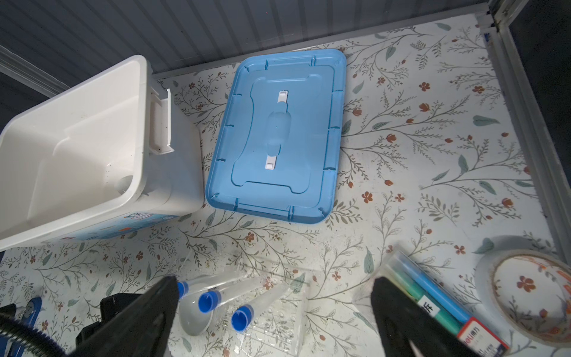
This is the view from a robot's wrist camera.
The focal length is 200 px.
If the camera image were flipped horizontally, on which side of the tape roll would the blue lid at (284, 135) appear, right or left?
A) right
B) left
A
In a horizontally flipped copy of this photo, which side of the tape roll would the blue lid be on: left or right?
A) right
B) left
A
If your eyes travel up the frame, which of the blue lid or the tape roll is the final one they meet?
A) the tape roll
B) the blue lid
B
